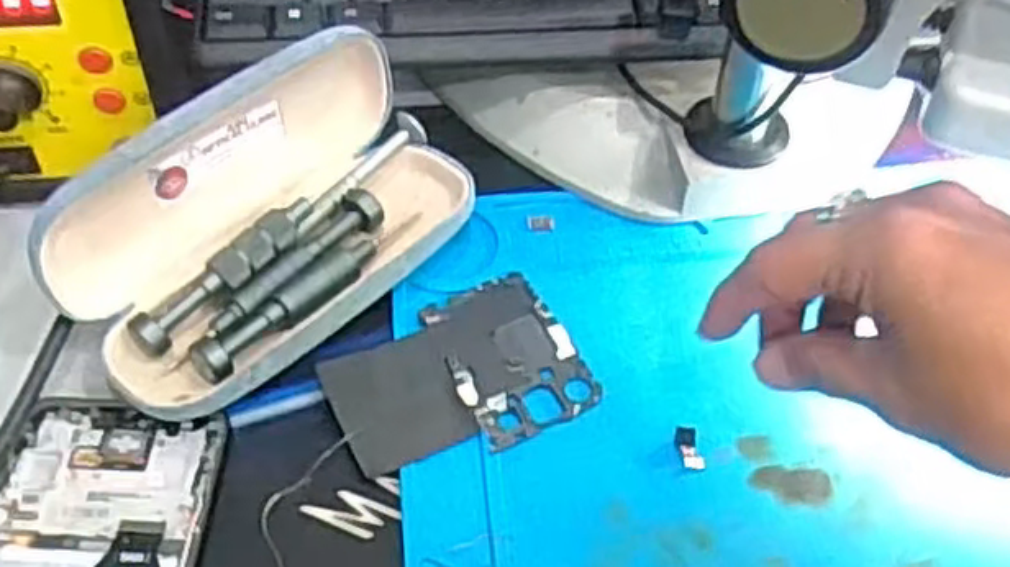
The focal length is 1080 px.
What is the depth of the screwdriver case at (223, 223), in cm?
41.1
